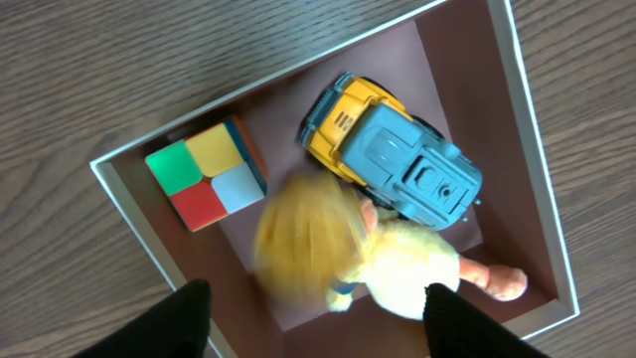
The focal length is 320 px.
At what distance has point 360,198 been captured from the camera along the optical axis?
0.651 ft

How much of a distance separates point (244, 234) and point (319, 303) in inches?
3.49

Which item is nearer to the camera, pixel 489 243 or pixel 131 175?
pixel 131 175

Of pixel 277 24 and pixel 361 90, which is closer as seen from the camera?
pixel 361 90

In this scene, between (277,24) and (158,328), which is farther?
(277,24)

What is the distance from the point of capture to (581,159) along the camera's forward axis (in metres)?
0.26

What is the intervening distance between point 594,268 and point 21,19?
0.48 metres

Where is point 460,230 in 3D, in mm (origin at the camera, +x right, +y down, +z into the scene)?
(116, 41, 264)

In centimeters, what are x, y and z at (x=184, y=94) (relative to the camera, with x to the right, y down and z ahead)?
(-9.1, -5.8, 21.7)

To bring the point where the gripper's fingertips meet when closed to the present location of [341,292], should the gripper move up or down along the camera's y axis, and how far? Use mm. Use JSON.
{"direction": "down", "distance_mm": 43}

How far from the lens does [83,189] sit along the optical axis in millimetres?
228

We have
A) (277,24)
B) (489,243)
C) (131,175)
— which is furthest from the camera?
(489,243)

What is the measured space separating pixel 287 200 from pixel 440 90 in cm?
13.1

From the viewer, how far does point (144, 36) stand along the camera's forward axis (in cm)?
20.5

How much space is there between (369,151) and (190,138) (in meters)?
0.10

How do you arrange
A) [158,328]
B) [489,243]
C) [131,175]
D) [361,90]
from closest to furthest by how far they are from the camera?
[158,328] → [131,175] → [361,90] → [489,243]

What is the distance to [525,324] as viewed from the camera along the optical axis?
19.3 centimetres

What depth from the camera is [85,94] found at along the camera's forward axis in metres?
0.21

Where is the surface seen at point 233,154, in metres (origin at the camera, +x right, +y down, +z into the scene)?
(-0.048, -0.014, 0.179)

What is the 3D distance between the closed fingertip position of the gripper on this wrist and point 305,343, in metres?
0.19

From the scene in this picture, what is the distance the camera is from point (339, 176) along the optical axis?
21.4 cm

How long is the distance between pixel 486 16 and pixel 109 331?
1.104ft

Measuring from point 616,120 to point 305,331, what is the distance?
11.94 inches

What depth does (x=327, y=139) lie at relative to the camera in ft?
0.62

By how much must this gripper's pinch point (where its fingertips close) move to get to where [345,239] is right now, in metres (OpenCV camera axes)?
(0.018, 0.003, 0.109)

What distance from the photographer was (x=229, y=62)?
21.4 cm

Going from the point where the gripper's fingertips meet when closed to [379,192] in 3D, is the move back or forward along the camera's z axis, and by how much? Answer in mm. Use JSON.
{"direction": "forward", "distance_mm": 87}
